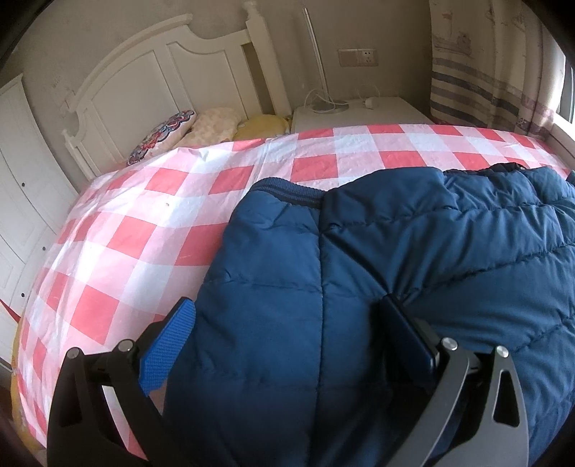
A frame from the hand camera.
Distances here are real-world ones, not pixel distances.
Measured point to point, point (217, 408) and point (100, 192) are 43.2 centimeters apart.
Point (217, 408) is at a depth of 7.6 centimeters.
The estimated depth of point (100, 192) from the camera is 30.8 centimeters.
Between point (255, 279) and point (128, 117), the one closer to the camera is point (255, 279).
Measured from the camera, point (250, 326) is 9.9 centimeters away.
The z-distance from the camera to point (102, 194) is 28.9 centimeters.
